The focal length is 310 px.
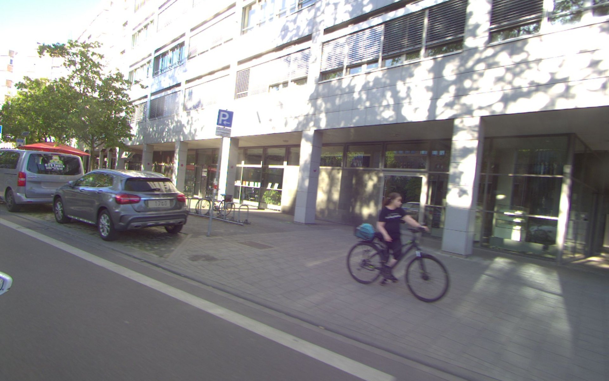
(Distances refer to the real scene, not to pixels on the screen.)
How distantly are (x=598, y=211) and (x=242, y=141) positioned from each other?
16355mm

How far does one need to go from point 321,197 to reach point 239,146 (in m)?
6.98

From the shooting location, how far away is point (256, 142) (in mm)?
16721

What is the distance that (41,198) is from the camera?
31.6 feet

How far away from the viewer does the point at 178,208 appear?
7548 millimetres

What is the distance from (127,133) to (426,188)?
67.2 feet

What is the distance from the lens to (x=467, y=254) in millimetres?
8411

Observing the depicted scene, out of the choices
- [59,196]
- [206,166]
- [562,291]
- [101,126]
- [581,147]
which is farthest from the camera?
[206,166]

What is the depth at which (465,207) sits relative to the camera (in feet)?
27.7

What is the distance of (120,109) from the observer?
66.0ft

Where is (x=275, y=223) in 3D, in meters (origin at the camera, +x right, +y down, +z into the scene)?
(-1.21, 0.95, 12.45)

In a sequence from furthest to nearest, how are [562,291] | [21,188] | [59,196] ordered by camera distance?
[21,188], [59,196], [562,291]

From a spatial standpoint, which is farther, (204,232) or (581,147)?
(581,147)

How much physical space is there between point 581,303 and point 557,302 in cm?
50

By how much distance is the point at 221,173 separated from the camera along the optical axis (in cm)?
1690

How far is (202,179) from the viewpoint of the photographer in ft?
77.4

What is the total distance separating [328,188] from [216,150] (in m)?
10.8

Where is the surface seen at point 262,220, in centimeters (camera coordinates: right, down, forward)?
(-184, 88, 1322)

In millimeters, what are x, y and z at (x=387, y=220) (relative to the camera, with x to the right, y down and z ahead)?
(1414, 360, 5450)

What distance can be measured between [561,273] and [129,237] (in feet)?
35.3

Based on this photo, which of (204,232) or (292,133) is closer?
(204,232)

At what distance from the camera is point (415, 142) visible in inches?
479

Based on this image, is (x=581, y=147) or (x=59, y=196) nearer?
(x=59, y=196)
